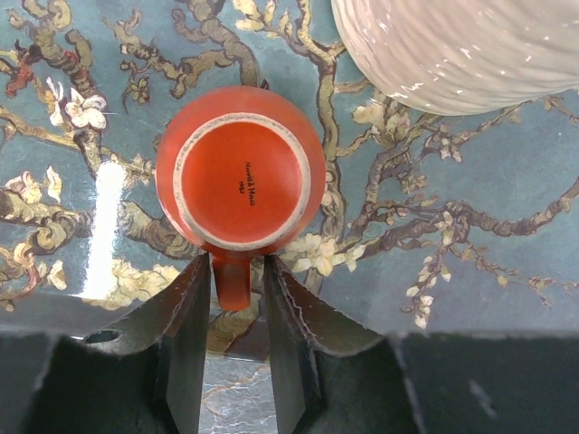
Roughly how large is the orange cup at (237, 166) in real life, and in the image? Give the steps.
Actual span ≈ 5.2 cm
Endpoints: (197, 99), (284, 245)
Apparent span = sqrt((284 - 197)^2 + (245 - 99)^2) = 170 px
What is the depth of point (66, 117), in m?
0.157
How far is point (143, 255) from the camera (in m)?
0.168
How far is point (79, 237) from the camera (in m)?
0.166
